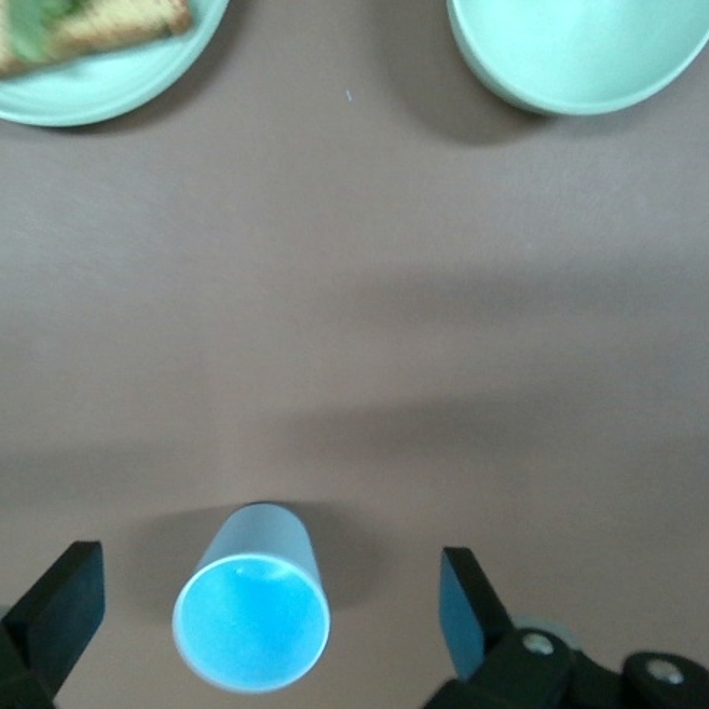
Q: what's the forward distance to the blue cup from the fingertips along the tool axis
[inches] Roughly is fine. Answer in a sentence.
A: Ignoring sideways offset, the blue cup is ahead of the fingertips along the gripper's axis by 6 in.
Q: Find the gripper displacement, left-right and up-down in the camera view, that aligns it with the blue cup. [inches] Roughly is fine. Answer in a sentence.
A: Aiming the tool tip at the blue cup without moving forward requires 1 in to the left and 4 in down.
